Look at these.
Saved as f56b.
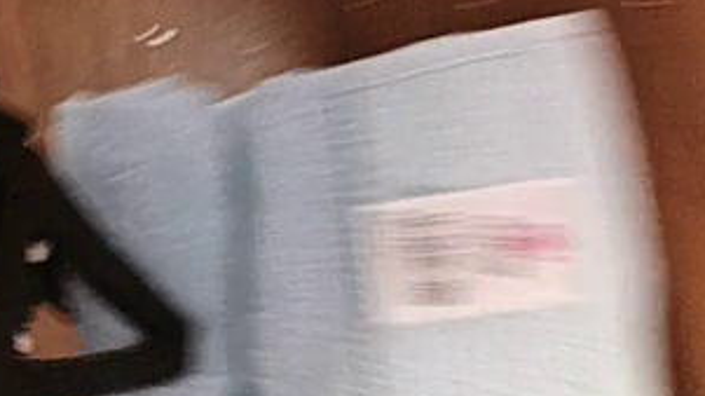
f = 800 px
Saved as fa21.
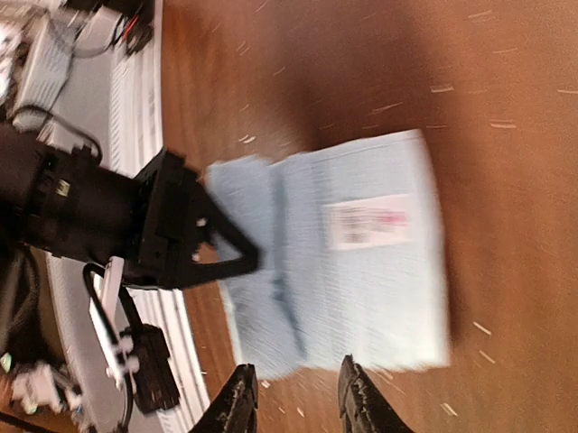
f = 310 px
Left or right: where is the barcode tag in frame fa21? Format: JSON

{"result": "right"}

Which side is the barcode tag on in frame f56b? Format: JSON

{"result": "right"}

